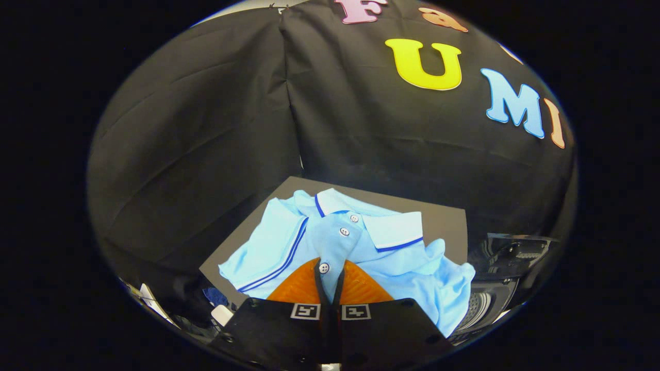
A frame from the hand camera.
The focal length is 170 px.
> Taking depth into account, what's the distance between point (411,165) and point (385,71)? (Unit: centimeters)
Approx. 52.0 centimeters
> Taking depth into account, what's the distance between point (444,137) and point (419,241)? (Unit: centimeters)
Approx. 63.6 centimeters
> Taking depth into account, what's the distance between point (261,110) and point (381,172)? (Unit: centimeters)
Approx. 67.2 centimeters
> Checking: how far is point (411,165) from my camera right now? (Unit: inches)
Approx. 29.3 inches
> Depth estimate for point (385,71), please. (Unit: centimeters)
Approx. 49.9 centimeters
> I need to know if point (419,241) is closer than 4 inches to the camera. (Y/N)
N
